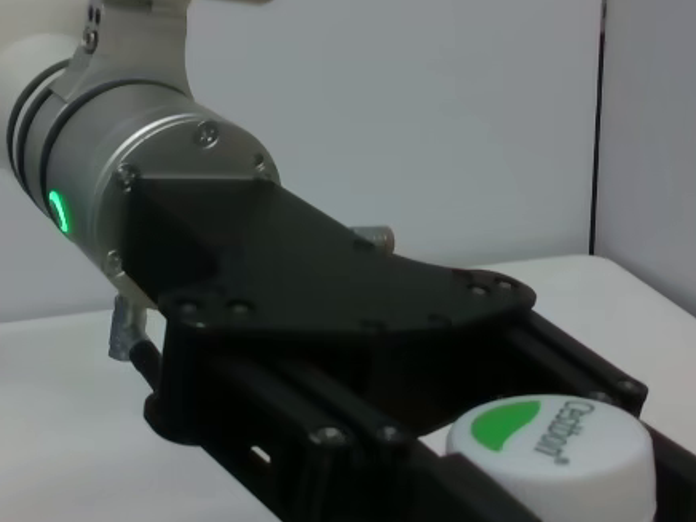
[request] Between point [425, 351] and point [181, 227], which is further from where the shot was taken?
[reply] point [181, 227]
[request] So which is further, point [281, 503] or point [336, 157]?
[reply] point [336, 157]
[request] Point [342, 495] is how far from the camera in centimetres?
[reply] around 15 centimetres
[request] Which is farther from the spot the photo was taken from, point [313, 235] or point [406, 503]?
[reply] point [313, 235]
